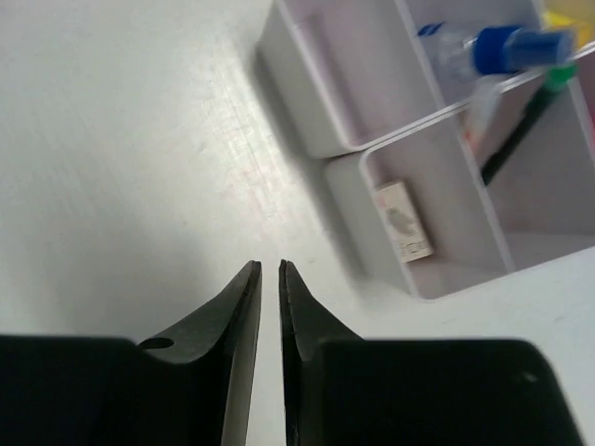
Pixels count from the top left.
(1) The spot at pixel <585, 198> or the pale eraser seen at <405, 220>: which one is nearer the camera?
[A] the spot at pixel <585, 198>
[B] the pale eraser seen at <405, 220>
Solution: [A] the spot at pixel <585, 198>
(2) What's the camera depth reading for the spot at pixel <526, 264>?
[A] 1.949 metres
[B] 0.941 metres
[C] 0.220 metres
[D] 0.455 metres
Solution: [C] 0.220 metres
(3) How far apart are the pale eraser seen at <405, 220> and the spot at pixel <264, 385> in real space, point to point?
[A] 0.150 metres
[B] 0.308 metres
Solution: [A] 0.150 metres
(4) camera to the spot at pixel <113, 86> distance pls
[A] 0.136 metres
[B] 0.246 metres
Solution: [B] 0.246 metres
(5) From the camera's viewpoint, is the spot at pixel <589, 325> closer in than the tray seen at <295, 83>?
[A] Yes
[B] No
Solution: [B] No
